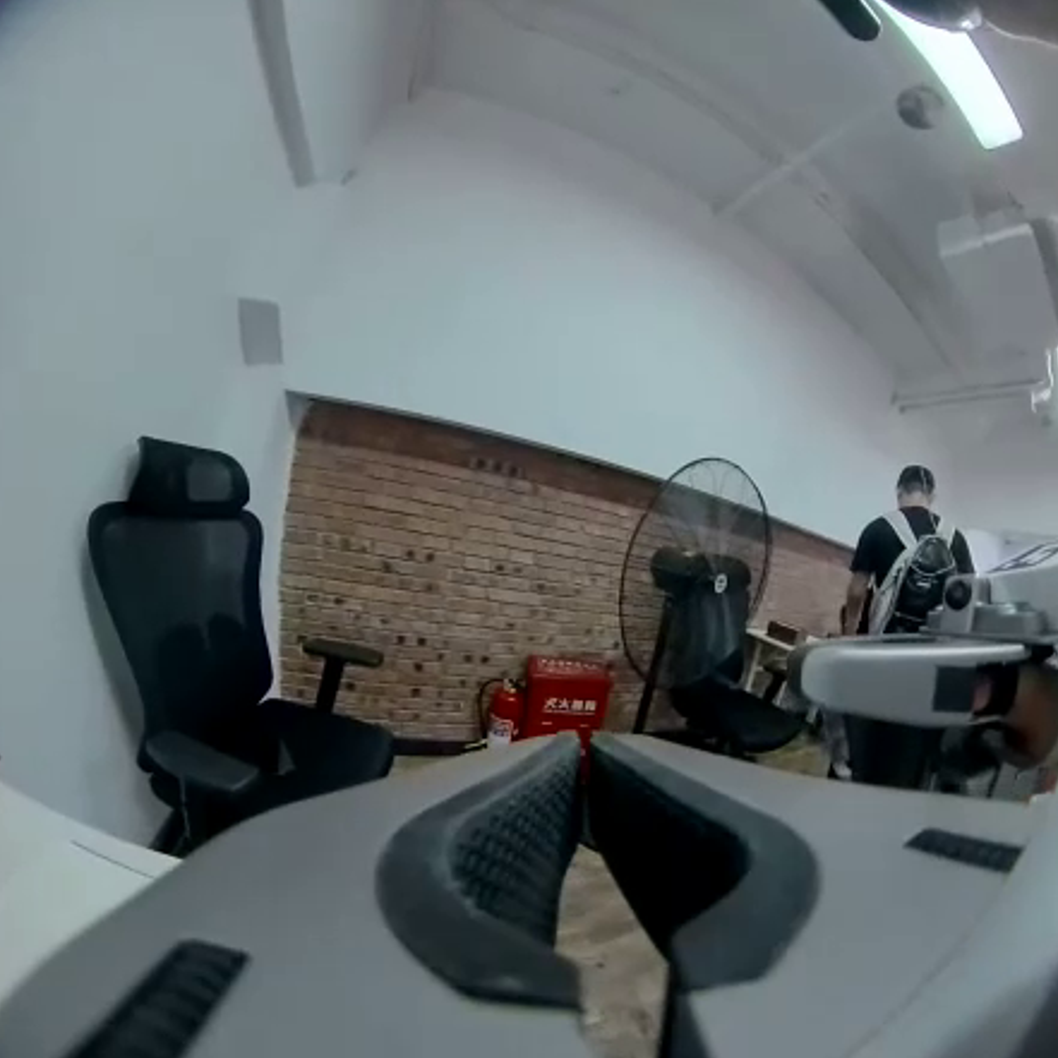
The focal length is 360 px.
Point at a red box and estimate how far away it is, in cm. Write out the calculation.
Pixel: (569, 701)
Edge pixels: (521, 695), (610, 695)
Apparent size = 610 - 521 = 89 px
True size: about 37.3 cm
Depth = focal length * true size / apparent size = 360 * 37.3 / 89 = 150.9 cm
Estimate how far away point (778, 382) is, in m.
1.74
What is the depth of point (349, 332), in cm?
98.5
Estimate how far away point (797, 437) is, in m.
1.84
